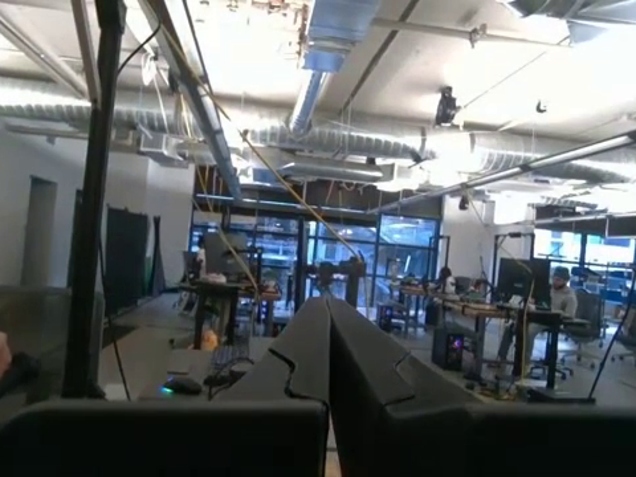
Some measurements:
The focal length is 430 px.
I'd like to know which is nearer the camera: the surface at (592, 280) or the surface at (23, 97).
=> the surface at (23, 97)
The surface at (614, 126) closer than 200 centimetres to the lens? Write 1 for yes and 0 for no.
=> 0
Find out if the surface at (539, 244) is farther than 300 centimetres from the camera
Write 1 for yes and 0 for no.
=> 1
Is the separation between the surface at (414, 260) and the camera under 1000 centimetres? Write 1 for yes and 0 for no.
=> 1
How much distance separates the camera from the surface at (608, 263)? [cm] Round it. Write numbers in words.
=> five hundred eighty-two centimetres
